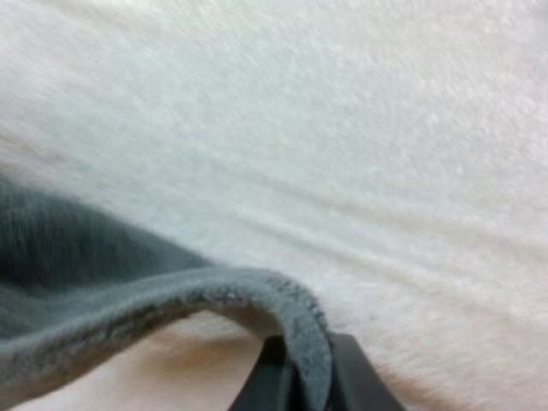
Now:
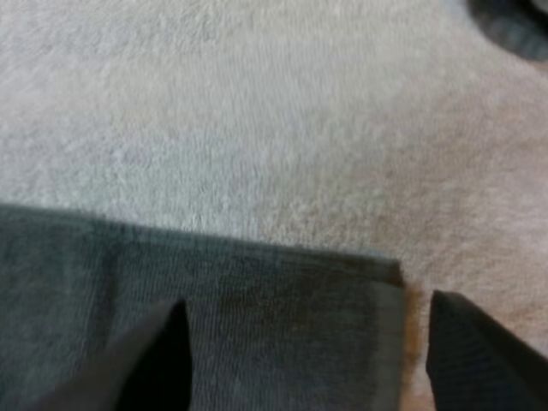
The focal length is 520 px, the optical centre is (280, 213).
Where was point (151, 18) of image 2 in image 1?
out of view
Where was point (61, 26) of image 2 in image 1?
out of view
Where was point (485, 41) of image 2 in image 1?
out of view
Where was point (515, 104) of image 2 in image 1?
out of view
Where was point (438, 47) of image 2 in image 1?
out of view
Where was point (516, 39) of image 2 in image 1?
out of view
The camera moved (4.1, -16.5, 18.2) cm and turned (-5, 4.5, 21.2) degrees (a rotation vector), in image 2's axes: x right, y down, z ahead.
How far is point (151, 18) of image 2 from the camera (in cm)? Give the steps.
Same point in image 1: out of view, so can't triangulate
Estimated depth ≈ 28.3 cm
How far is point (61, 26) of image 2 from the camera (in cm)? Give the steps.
Same point in image 1: out of view, so can't triangulate
Estimated depth ≈ 28.7 cm
